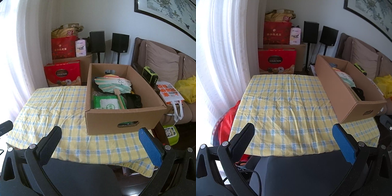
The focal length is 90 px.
Guess how far the box at (122, 119) is from the lens.

23 cm

How far away does the spot at pixel (137, 25) sit from the point where this was shot?

83 cm

Find out if the spot at pixel (81, 151) is farther than 50 cm from the camera
(yes/no)

No

How far is it from the spot at pixel (81, 151) over to the box at (122, 119)?

15 cm

Work out how far the spot at pixel (82, 146) is from the camera's viewpoint.

25 cm

The spot at pixel (32, 86) and the spot at pixel (65, 158): which one is nearer to the camera?

The spot at pixel (65, 158)

